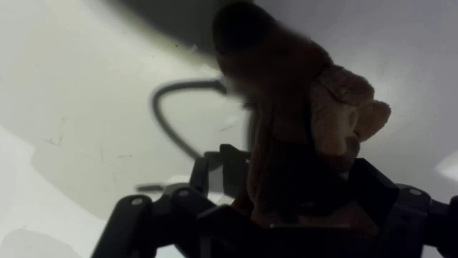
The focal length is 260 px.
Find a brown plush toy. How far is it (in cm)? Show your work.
Position in the image: (322, 115)
Edges: (293, 222), (303, 37)
Apparent size = √((303 − 293)² + (222 − 37)²) = 185 px
Physical size ≈ 9.8 cm
Depth = focal length × physical size / apparent size = 260 × 9.8 / 185 = 13.8 cm
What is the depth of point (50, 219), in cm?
22.9
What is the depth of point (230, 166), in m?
0.205
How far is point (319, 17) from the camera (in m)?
0.163
